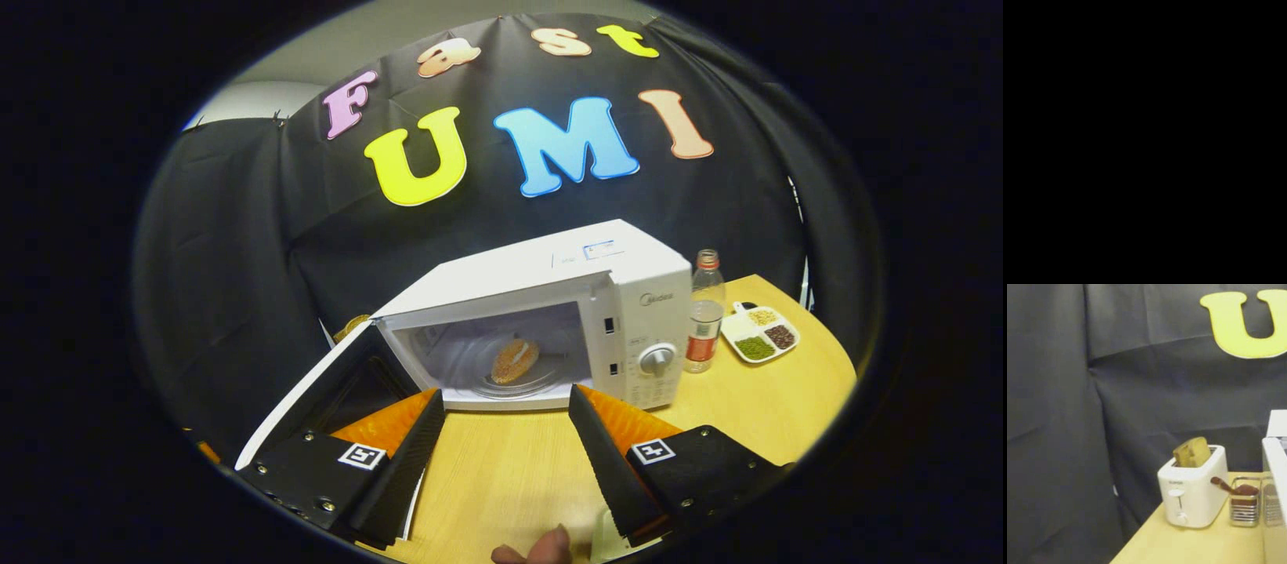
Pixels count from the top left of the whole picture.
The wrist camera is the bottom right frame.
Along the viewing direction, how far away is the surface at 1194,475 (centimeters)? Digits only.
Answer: 57.4
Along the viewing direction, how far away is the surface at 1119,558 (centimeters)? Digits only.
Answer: 53.7
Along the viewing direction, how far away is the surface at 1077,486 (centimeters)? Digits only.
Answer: 91.7
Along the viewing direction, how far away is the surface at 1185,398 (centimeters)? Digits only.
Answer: 98.7
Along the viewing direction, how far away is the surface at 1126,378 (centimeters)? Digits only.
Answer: 104.4
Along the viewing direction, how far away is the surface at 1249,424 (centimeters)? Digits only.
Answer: 92.0
